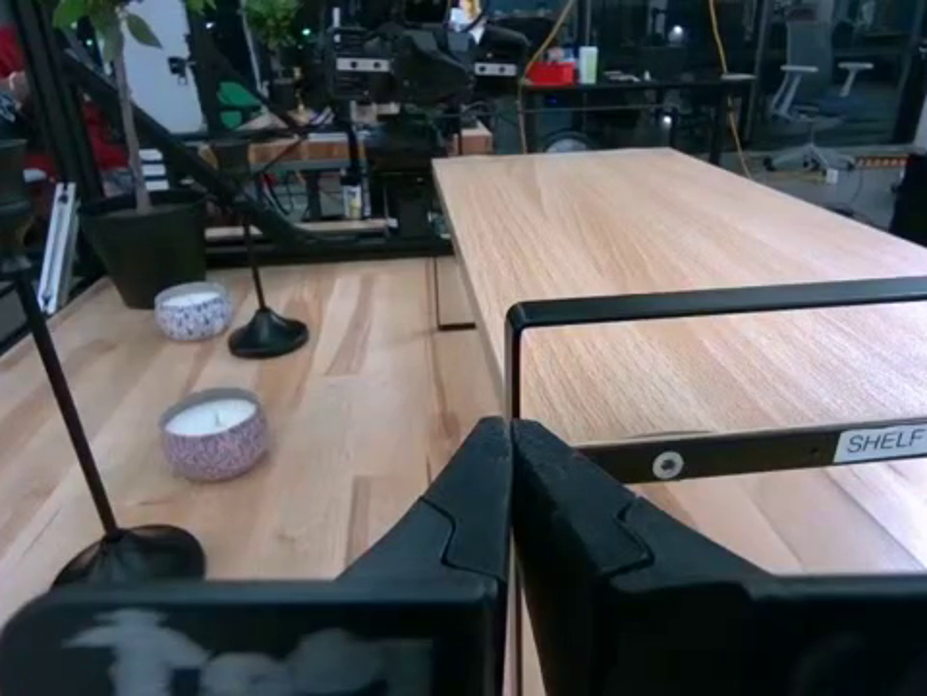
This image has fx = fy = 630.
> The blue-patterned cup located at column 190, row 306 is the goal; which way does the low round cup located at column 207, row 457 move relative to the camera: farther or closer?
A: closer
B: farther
B
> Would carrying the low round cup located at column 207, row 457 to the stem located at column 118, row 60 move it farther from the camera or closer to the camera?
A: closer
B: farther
B
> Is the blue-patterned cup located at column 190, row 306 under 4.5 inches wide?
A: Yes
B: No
A
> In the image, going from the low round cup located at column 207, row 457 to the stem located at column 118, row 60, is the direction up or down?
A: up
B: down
A
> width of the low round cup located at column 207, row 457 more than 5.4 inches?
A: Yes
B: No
B
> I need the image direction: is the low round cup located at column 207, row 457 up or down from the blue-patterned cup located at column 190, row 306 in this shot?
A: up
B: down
B
